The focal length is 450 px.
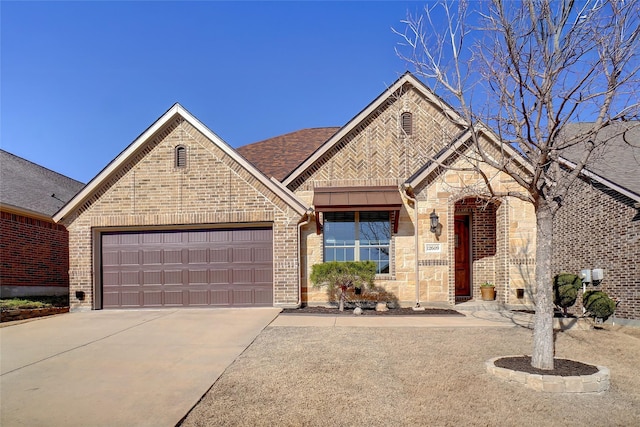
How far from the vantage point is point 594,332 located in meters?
9.54

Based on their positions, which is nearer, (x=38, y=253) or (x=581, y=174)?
(x=581, y=174)

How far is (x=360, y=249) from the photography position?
42.0 ft

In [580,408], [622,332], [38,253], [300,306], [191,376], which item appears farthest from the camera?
[38,253]

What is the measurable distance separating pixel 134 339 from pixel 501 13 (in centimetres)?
829

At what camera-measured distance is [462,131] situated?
1160cm

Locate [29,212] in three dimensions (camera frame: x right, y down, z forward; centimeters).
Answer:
(-894, -3, 1371)

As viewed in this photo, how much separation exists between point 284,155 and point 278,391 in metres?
11.9

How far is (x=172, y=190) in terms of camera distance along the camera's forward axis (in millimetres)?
12578

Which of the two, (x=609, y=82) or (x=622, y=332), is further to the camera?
(x=622, y=332)

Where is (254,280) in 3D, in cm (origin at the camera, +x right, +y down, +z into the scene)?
(-183, 187, 1243)

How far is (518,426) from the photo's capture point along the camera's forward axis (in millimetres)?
4707

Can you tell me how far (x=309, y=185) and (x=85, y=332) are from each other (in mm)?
6884

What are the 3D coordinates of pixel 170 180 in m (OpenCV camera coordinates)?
(-4.23, -0.93, 12.61)

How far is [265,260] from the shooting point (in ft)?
40.8

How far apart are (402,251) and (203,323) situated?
5.69 metres

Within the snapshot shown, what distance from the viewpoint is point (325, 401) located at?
525cm

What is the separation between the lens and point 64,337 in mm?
8703

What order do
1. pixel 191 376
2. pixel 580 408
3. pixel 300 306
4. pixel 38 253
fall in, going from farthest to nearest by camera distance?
pixel 38 253 → pixel 300 306 → pixel 191 376 → pixel 580 408

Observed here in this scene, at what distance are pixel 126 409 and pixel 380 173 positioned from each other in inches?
384

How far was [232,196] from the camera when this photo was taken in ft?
40.6

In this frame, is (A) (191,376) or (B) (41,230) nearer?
(A) (191,376)

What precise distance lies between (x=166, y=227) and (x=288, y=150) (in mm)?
6103
